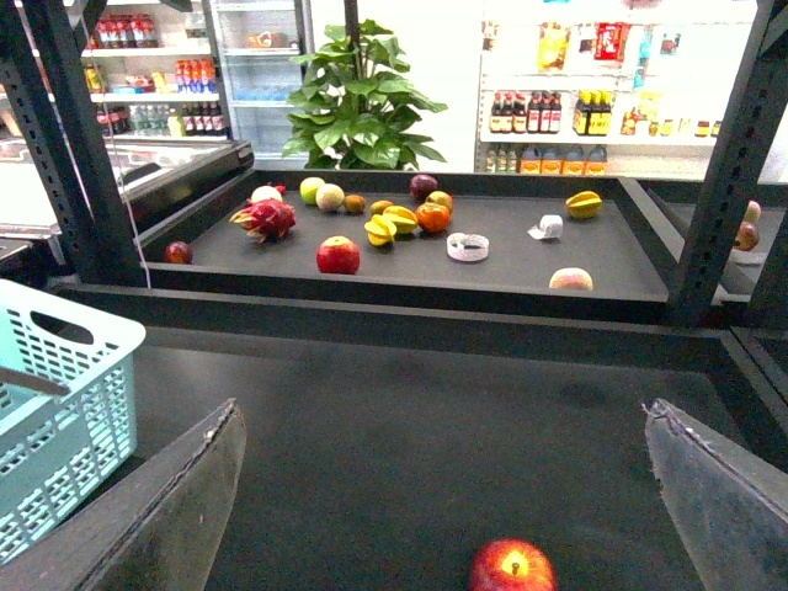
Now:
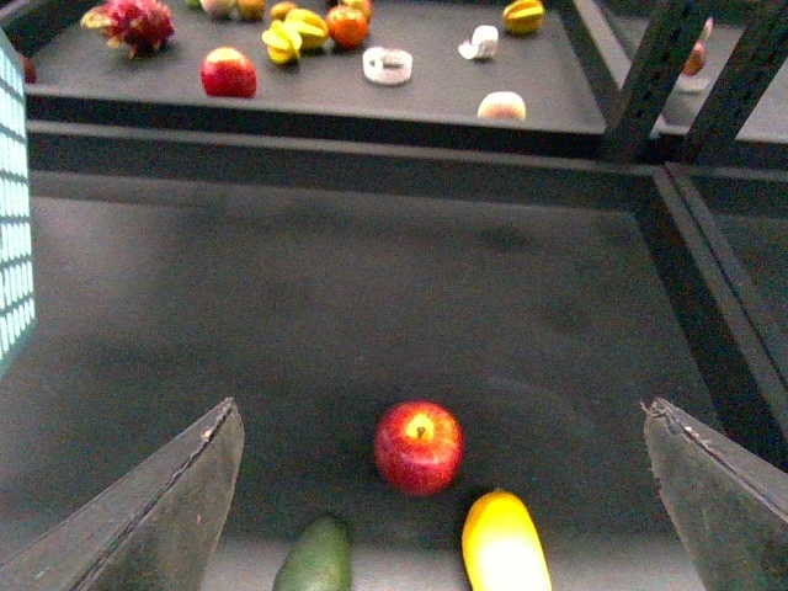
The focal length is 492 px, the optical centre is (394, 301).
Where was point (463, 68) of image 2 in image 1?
[533, 247]
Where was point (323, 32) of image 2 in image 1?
[413, 222]
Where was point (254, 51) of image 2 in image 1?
[358, 237]
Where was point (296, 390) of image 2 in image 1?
[393, 527]
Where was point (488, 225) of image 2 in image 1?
[565, 382]
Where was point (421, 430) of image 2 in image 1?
[516, 566]
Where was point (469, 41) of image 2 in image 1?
[537, 225]
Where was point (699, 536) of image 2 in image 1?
on the gripper
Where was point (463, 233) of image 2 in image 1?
[543, 388]
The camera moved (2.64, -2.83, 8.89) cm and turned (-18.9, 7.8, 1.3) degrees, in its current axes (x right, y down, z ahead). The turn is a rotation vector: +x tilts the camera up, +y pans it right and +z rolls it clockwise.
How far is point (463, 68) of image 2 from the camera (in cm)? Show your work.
In image 1: (533, 247)
Lens distortion: small
Corrected for the turn = (533, 247) rotated by (18.9, -7.8, -1.3) degrees = (469, 71)
Disparity in x = 469 − 463 = 6 px, too small to triangulate
Estimated depth ≈ 101.5 cm
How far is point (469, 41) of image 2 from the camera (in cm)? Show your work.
In image 1: (537, 225)
Lens distortion: small
Corrected for the turn = (537, 225) rotated by (18.9, -7.8, -1.3) degrees = (474, 45)
Disparity in x = 474 − 469 = 5 px, too small to triangulate
Estimated depth ≈ 110.0 cm
